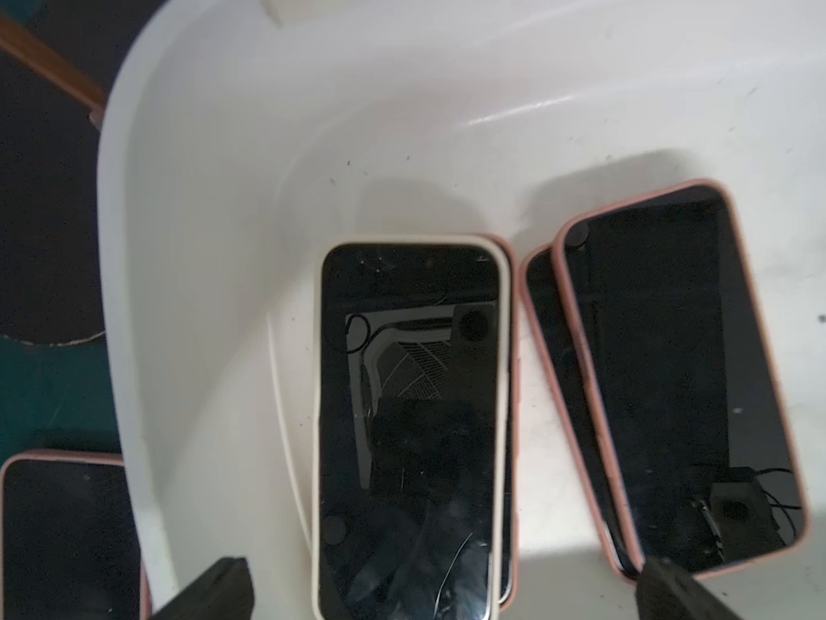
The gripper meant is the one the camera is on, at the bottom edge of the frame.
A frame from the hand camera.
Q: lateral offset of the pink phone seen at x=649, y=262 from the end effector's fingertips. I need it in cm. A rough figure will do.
8 centimetres right.
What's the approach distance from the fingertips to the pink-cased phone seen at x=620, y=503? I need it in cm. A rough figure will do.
6 centimetres.
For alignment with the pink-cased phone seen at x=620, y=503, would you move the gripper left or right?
Right.
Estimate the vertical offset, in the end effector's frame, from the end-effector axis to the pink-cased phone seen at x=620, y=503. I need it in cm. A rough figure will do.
4 centimetres down.
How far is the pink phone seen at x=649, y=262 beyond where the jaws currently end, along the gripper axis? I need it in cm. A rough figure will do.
10 centimetres.
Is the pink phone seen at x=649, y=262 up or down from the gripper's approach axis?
Up.
